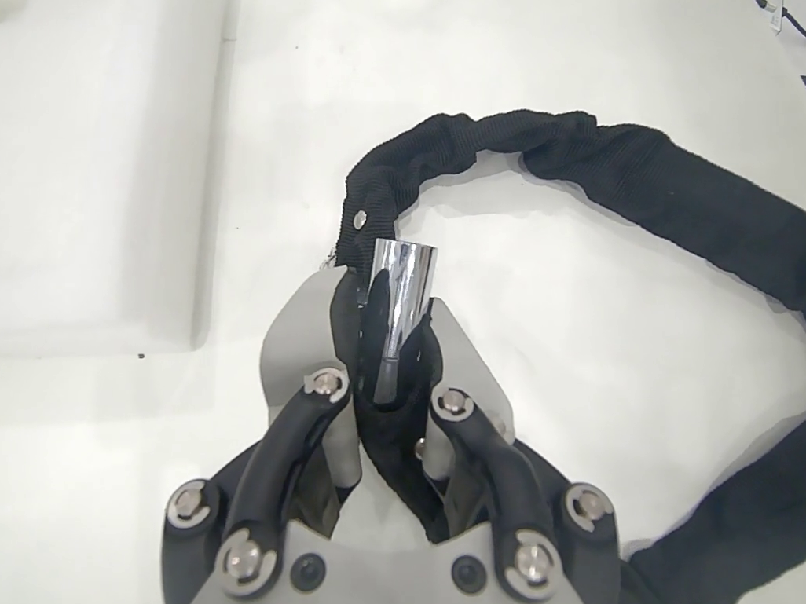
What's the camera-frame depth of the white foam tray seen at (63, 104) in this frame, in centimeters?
13 cm
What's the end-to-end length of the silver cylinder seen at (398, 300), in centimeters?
5 cm
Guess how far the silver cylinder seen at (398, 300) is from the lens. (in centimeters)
11 cm
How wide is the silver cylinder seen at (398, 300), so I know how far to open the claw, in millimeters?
16 mm
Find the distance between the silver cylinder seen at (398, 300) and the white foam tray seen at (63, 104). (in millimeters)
142 mm
